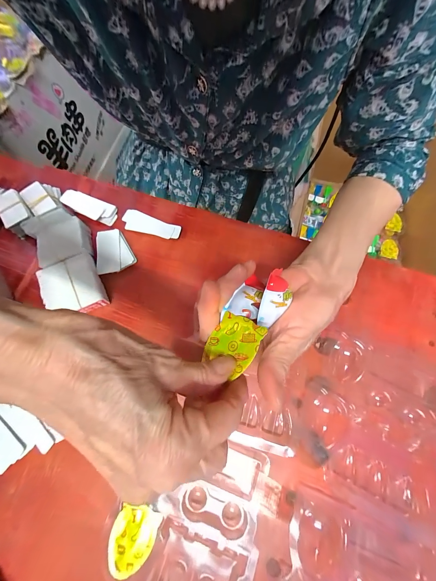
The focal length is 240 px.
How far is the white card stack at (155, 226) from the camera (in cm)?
32.3
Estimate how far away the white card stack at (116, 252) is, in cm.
31.0
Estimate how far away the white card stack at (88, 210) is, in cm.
33.2
